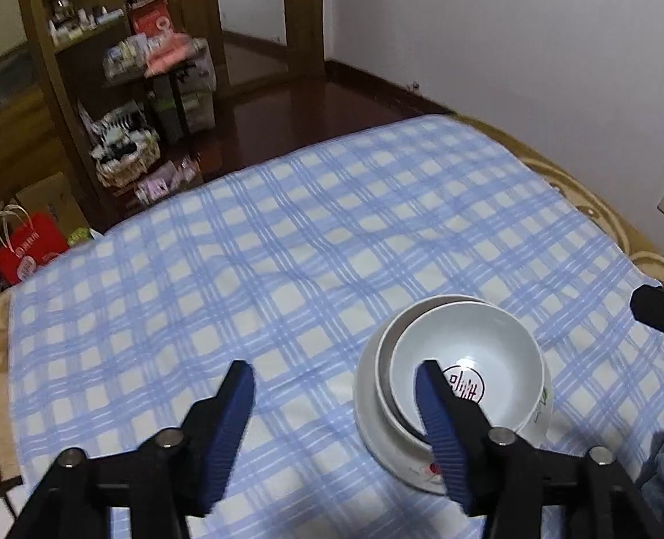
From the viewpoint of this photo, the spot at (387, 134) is 60.1 centimetres away.
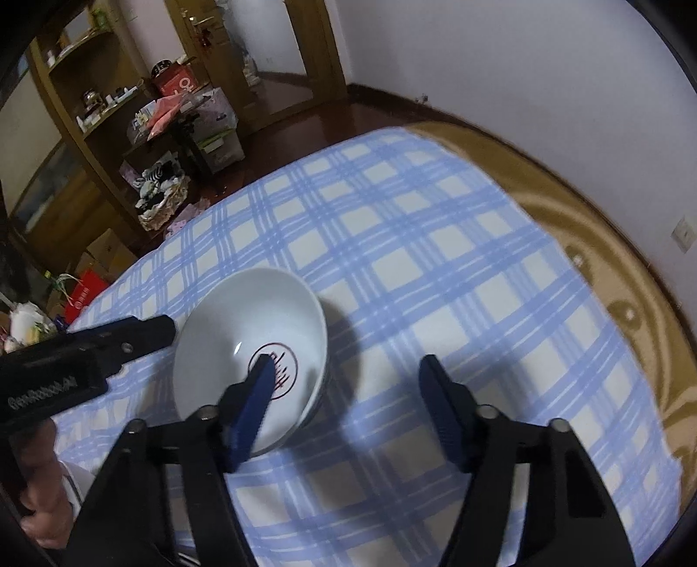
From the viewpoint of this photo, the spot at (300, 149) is 126.9 centimetres away.
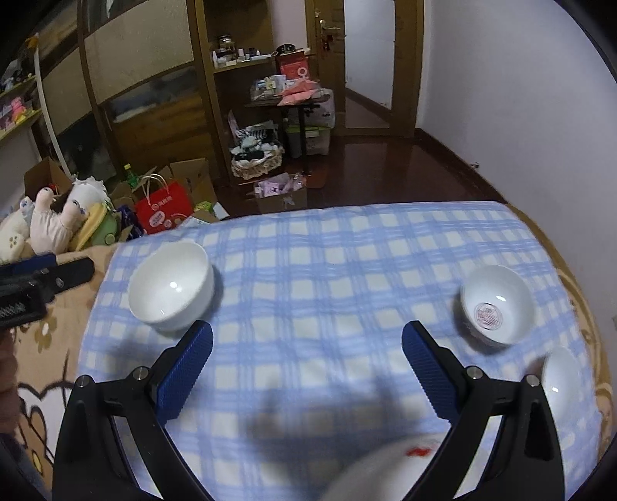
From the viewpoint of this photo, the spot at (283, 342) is 25.5 centimetres away.
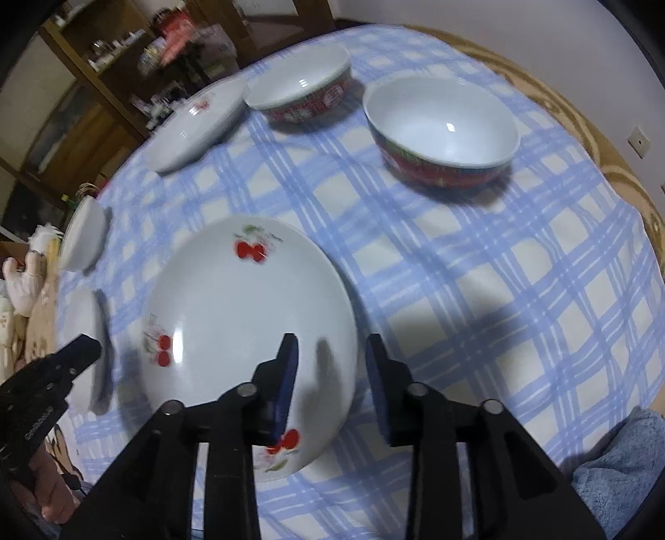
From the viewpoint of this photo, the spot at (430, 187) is 16.3 centimetres away.
